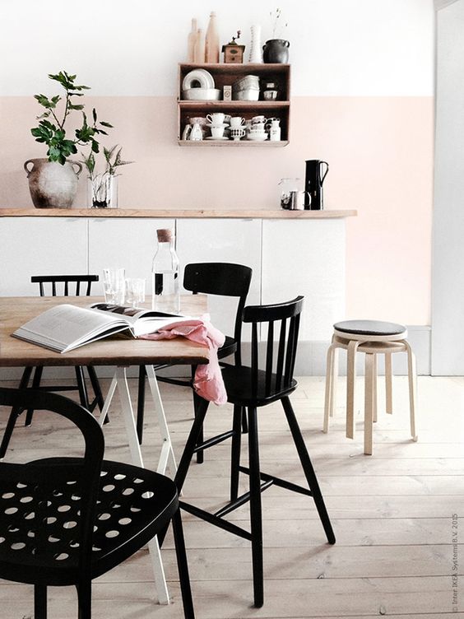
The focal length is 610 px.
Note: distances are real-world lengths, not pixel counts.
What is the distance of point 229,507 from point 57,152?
9.14 feet

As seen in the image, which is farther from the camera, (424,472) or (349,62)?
(349,62)

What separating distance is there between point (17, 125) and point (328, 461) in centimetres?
327

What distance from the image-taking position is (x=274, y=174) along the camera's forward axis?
455cm

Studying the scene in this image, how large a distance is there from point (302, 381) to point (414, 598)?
2.52m

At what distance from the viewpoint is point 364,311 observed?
185 inches

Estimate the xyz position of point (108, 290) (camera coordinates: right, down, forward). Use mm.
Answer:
(-449, -67, 2219)

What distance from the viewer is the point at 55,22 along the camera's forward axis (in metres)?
4.37

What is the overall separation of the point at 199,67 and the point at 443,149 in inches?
72.4

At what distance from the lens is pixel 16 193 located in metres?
4.46

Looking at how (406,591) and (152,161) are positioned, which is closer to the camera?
(406,591)

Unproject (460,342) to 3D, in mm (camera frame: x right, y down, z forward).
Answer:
(1681, 245, 4500)

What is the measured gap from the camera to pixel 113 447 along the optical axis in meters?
2.97

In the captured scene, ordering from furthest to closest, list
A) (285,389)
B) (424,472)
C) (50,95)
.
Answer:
1. (50,95)
2. (424,472)
3. (285,389)

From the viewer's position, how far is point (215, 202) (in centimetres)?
455

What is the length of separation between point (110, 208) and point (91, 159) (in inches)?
16.2

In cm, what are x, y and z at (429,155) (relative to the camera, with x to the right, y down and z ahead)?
(146, -114, 454)

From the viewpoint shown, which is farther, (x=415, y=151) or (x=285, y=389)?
(x=415, y=151)

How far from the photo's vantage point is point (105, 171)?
4.38 metres

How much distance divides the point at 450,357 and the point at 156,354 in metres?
3.52

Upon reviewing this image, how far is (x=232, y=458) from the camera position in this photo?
7.63 feet

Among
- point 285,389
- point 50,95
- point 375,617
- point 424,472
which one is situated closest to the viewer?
point 375,617

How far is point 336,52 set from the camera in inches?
175
